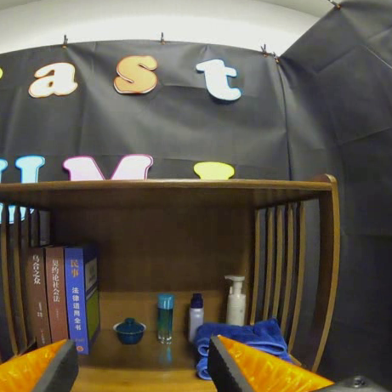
Taking the folded blue towel @ column 251, row 336 as the closer one, how much farther is the small dark-blue ceramic bowl @ column 129, row 330? -> About 7.7 cm
Which object, the slim teal-capped bottle @ column 166, row 317 or the polished wooden countertop @ column 145, row 372, has more distance to the camera? -> The slim teal-capped bottle
Find the depth of the white pump dispenser @ column 235, row 302. -> About 60.2 cm
